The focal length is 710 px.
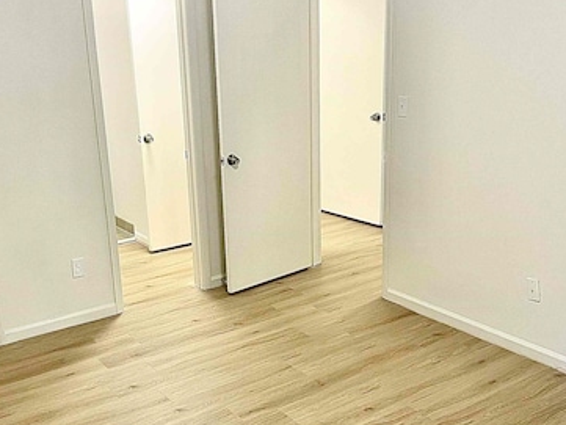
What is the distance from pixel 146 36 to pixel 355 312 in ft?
8.61

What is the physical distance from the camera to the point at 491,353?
3812mm

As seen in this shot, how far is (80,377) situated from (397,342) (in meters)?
1.74

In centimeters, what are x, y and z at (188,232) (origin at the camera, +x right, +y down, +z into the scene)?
(-77, 17, 577)

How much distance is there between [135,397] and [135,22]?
3.13 meters

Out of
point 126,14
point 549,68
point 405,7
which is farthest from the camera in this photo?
point 126,14

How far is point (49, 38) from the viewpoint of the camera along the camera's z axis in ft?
12.7

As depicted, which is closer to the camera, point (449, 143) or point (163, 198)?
point (449, 143)

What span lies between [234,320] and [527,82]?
6.80 feet

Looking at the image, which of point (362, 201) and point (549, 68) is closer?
point (549, 68)

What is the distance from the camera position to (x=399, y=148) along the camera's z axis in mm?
4299

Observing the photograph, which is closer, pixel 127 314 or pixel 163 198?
pixel 127 314

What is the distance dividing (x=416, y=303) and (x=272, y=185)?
121 cm

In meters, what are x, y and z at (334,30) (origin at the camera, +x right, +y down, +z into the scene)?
(0.42, -1.52, 6.15)

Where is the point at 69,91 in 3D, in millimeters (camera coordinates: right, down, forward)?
(-1208, -683, 3980)

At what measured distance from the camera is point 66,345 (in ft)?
13.1

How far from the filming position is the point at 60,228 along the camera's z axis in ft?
13.5

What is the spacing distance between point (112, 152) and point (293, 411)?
138 inches

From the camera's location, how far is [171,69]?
5209 mm

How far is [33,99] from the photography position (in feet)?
12.7

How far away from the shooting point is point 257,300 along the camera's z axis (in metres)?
4.61

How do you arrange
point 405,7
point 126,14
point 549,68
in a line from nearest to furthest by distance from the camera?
point 549,68 → point 405,7 → point 126,14

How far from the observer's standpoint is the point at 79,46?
3964 mm
